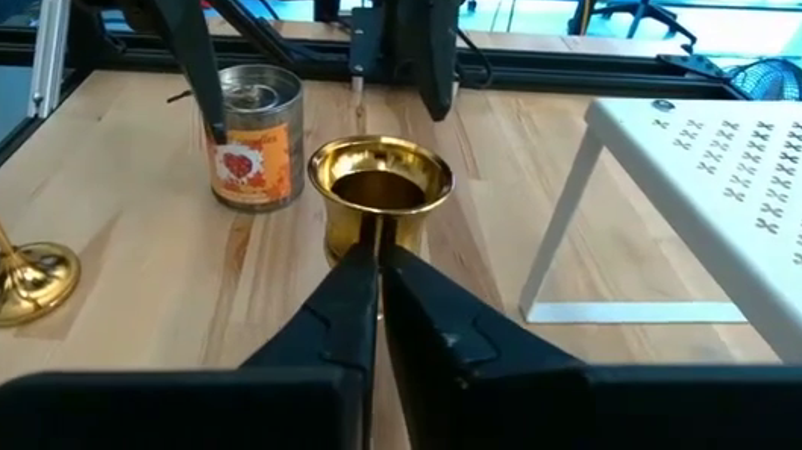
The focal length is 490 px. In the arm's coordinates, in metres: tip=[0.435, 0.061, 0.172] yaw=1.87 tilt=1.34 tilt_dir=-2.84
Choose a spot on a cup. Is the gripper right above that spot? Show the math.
Cup: pixel (378, 193)
Spot straight below the gripper: (386, 260)
Error right in the picture ≈ -0.001 m
Error up in the picture ≈ 0.016 m
Picture right, in the arm's axes = (cos(yaw), sin(yaw)) = (cos(1.87), sin(1.87)) = (-0.295, 0.956)
Picture up, in the arm's axes = (-sin(yaw), cos(yaw)) = (-0.956, -0.295)
Move = error right * picture right + error up * picture up = -0.001 * (-0.295, 0.956) + 0.016 * (-0.956, -0.295) = (-0.015, -0.006) m
Goal = tip + move = (0.435, 0.061) + (-0.015, -0.006) = (0.420, 0.055) m
Distance to move = sqrt((-0.015)^2 + (-0.006)^2) = 0.016 m
Lined up (within 0.02 m)? 0.016 < 0.02, so yes
